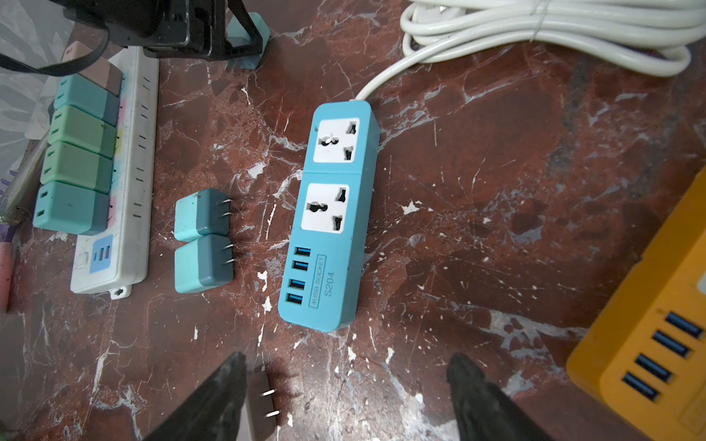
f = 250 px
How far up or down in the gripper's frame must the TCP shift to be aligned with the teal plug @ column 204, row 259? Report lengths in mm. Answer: down 36
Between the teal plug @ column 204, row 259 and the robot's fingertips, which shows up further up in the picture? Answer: the teal plug @ column 204, row 259
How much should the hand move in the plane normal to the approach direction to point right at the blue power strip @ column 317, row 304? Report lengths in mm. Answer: left 19, then down 34
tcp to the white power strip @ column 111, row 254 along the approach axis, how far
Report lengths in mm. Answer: 152
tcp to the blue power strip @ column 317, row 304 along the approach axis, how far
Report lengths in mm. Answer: 65
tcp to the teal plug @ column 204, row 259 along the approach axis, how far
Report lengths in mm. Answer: 117
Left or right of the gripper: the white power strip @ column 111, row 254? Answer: left
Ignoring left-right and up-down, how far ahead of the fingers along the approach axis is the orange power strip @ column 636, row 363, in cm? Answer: 1.2
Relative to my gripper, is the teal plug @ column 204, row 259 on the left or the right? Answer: left
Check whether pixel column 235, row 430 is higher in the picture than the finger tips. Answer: no
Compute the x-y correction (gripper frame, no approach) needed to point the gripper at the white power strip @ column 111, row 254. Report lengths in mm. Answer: left 244, then down 55
